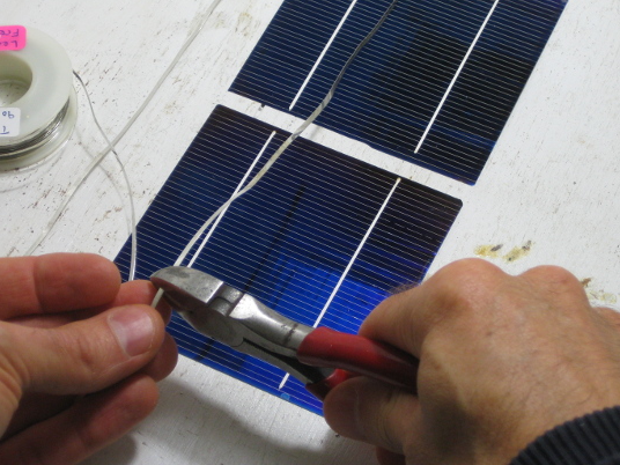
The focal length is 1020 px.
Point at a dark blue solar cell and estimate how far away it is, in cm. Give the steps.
Location: (289, 234)
Opposite edges: (139, 224), (440, 245)
Apparent size = √((440 − 139)² + (245 − 224)²) = 302 px
True size ≈ 13.4 cm
Depth = focal length × true size ÷ apparent size = 1020 × 13.4 ÷ 302 = 45.3 cm
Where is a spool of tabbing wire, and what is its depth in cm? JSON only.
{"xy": [0, 97], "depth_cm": 47.3}
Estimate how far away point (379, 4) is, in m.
0.509
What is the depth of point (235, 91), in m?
0.486
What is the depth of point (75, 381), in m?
0.358
